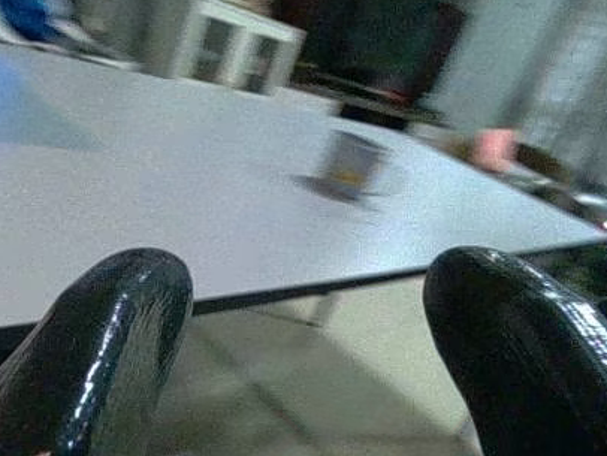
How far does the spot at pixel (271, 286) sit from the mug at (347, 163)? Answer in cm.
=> 41.5 cm
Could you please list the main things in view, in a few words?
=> Gripper fingers, white table, mug, tiled floor
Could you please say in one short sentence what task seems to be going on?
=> The open gripper seems to be moving near a table, perhaps to pick up the mug on it.
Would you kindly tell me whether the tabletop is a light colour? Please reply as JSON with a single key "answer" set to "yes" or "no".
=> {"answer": "yes"}
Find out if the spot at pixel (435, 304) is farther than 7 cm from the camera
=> Yes
